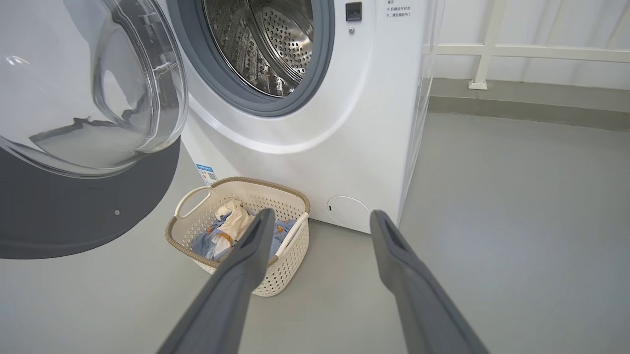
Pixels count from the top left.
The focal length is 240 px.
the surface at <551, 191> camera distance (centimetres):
60
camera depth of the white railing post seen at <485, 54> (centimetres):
92
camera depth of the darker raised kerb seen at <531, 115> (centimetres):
87
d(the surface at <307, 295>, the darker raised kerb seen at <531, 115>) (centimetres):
101
